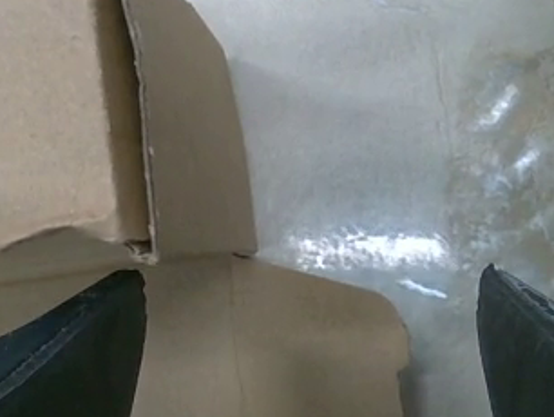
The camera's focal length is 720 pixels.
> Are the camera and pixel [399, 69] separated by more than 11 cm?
yes
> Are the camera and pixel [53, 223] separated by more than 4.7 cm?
yes
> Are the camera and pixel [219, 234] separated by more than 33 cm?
no
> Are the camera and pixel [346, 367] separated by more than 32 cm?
no
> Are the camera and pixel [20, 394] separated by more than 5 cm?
yes
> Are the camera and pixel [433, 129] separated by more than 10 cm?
yes
